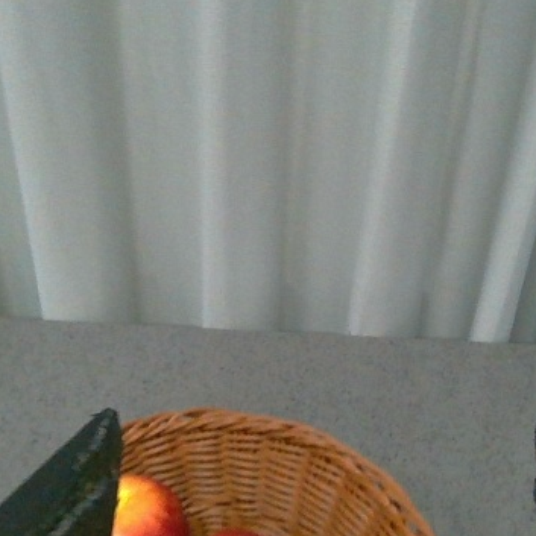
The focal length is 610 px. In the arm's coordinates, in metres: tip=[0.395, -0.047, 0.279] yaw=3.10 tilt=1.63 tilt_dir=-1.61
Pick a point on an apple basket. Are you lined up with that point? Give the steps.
Apple basket: pixel (269, 476)
Spot straight below the gripper: below the image
Gap right in the image ≈ 0.005 m
Gap up in the image ≈ 0.199 m
Image right, in the arm's axes = (cos(yaw), sin(yaw)) = (cos(3.10), sin(3.10)) = (-0.999, 0.042)
Image up, in the arm's axes = (-sin(yaw), cos(yaw)) = (-0.042, -0.999)
Move = gap right * image right + gap up * image up = 0.005 * (-0.999, 0.042) + 0.199 * (-0.042, -0.999) = (-0.013, -0.199) m
Target = tip + move = (0.395, -0.047) + (-0.013, -0.199) = (0.382, -0.246) m
Distance to move = sqrt((-0.013)^2 + (-0.199)^2) = 0.199 m
Lined up (within 0.02 m)? 0.199 >= 0.02, so no
